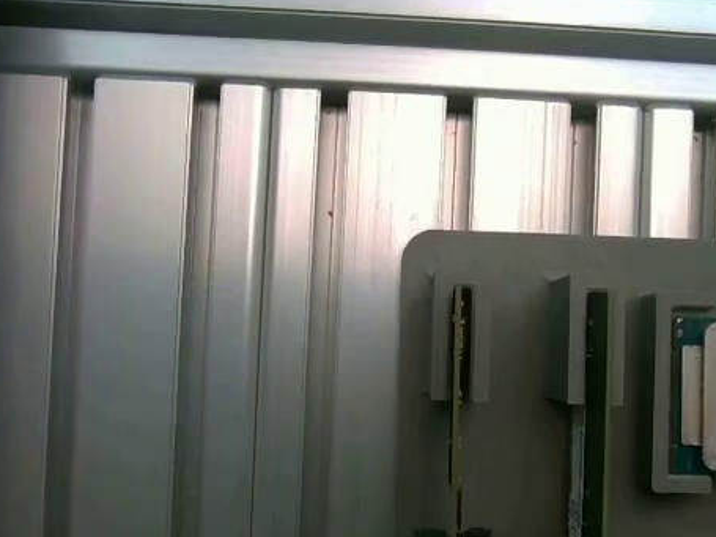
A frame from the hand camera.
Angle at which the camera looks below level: 81°
